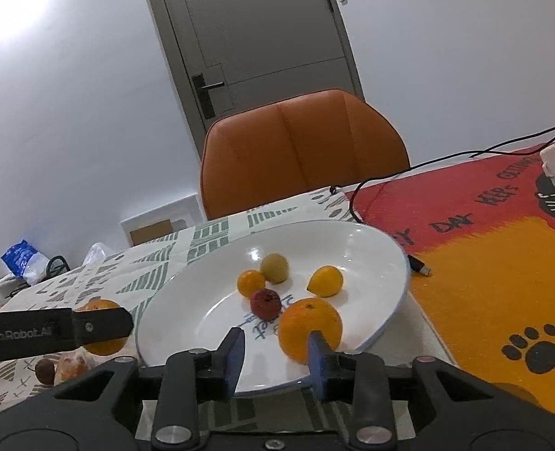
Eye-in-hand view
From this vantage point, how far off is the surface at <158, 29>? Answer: 4.8 feet
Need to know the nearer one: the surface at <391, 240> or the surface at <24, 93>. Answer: The surface at <391, 240>
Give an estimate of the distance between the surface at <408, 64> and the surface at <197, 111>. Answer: 3.3 feet
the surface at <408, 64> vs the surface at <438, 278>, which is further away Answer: The surface at <408, 64>
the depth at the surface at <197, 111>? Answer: 5.3 feet
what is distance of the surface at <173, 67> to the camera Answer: 5.0 feet
